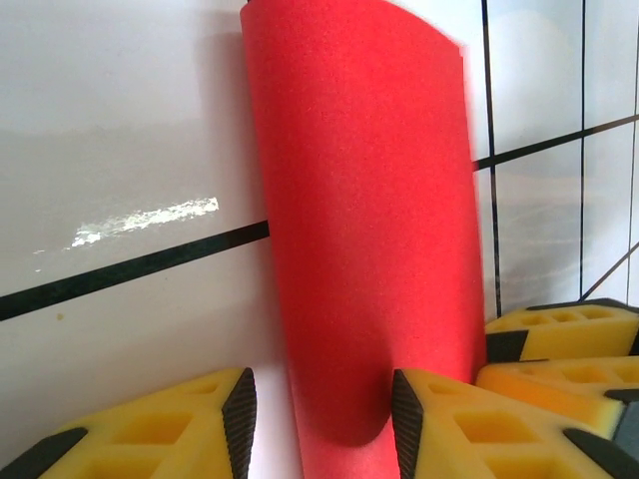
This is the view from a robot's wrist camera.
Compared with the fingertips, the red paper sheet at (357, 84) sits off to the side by 0.3 in to the right.
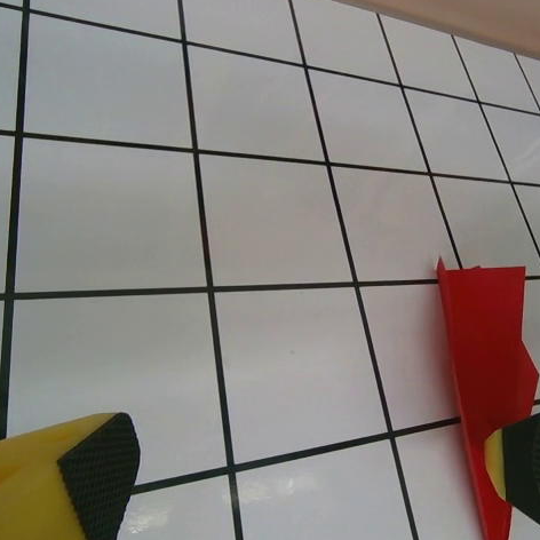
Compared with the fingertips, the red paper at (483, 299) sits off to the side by 4.2 in to the right.
